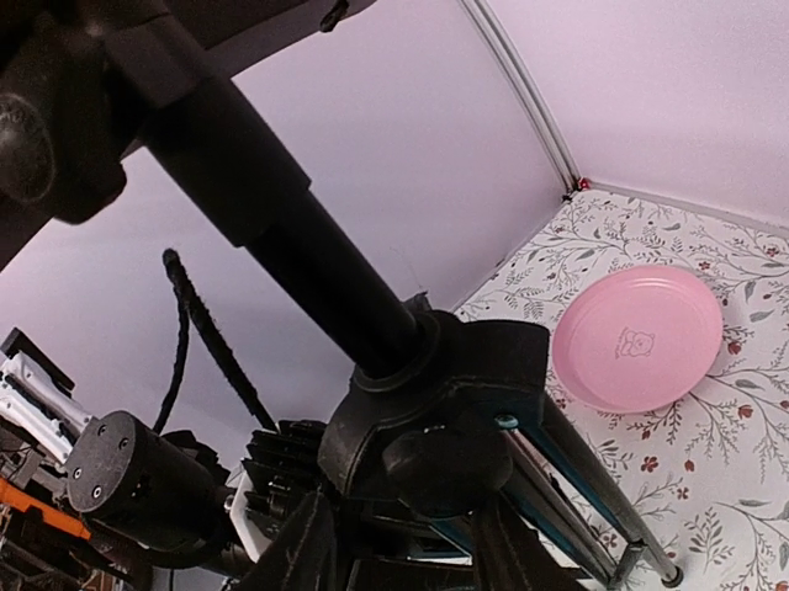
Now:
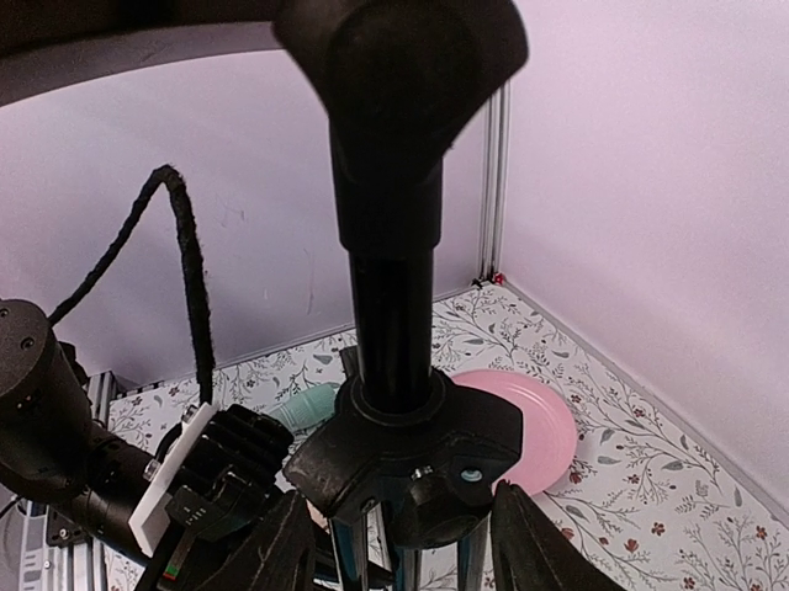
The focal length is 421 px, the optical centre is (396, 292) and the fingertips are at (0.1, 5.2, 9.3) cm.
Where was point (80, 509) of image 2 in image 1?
[230, 561]
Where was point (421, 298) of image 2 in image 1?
[339, 251]
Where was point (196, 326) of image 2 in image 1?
[233, 378]
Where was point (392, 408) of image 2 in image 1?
[384, 371]
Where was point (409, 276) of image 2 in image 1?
[295, 237]
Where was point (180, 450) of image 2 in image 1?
[246, 479]
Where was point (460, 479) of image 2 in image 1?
[493, 428]
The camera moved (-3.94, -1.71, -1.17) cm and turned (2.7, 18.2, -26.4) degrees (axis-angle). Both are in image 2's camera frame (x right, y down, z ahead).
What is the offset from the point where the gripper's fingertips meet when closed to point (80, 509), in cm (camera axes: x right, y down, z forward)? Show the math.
In image 1: (230, 561)
Lens distortion: too large to triangulate
Depth by eye: about 14.2 cm
Right of the camera: about -15.0 cm
Down from the camera: about 10.3 cm
Offset = (right, down, depth) - fingertips = (-15.0, 10.3, 14.2) - (0.1, 5.2, 9.3) = (-15.1, 5.1, 4.9) cm
Would the fingertips close on that exact spot? no
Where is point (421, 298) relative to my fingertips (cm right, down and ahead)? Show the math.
In image 1: (339, 251)
Lens distortion: small
Without the rotation = (339, 251) rotated by (-2.7, -18.2, 26.4) degrees = (220, 213)
Disparity in x = 220 - 421 = -201 px
Pixels from centre = 220 - 396 = -176 px
Depth = (focal length * move right - pixels from centre * move ahead) / disparity = (421 * (-3.94) - (-176) * (-1.17)) / (-201) = (-1658.74 - 205.92) / (-201) = -1864.66 / (-201) = 9.3 cm
Right of the camera = (x - centre x) * depth / focal length = (421 - 396) * 9.3 / 421 = 0.6 cm
Down from the camera = (y - centre y) * depth / focal length = (298 - 292) * 9.3 / 421 = 0.1 cm
Offset = (right, down, depth) - fingertips = (0.6, 0.1, 9.3) - (0.1, 5.2, 9.3) = (0.5, -5.1, 0.0) cm
Would the fingertips close on that exact spot? no
